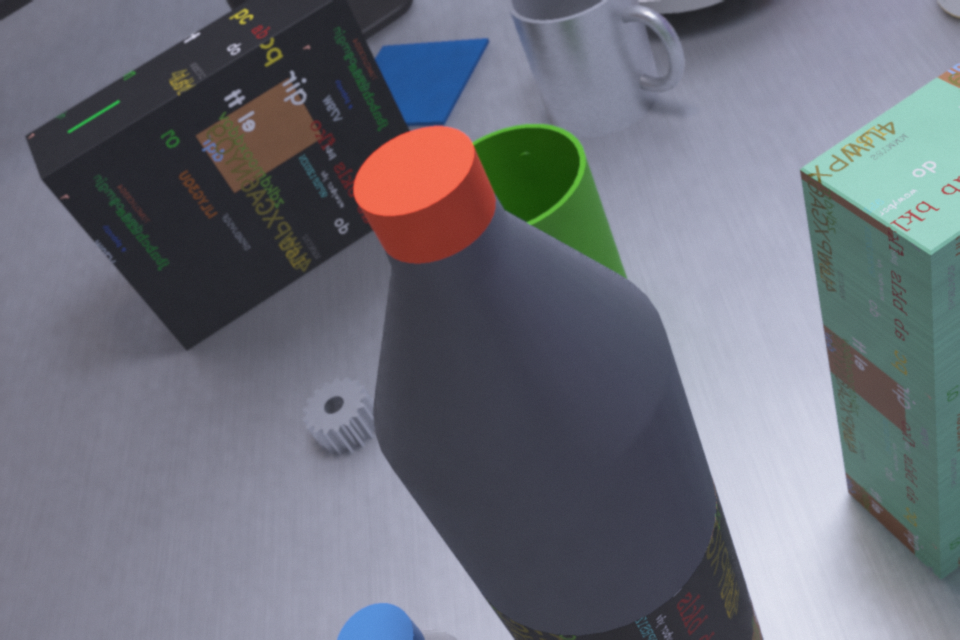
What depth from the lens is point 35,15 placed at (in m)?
1.22

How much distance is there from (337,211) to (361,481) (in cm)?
21.0

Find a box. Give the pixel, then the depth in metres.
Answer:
(226, 159), 0.656 metres

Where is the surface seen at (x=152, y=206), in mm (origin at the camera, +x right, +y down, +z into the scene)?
(-206, -71, 650)

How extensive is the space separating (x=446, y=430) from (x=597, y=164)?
0.47 m

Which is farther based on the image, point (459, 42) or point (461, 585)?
point (459, 42)

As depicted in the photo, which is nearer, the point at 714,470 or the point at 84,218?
the point at 714,470

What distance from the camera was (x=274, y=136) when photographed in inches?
26.10

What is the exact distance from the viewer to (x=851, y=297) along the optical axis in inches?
14.44

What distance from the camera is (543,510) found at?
0.27m

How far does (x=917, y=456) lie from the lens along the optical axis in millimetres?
396

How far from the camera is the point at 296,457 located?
0.62 meters

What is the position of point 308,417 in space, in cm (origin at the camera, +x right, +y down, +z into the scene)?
(-10.1, 5.7, 60.9)

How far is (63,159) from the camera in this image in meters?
0.61

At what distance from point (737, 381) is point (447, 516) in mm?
308

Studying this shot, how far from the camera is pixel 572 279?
0.866 ft

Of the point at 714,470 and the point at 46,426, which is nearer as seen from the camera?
the point at 714,470

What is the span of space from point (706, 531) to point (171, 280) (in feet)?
1.52

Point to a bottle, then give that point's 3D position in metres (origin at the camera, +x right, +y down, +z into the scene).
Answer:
(541,416), at (0.015, 0.024, 0.258)
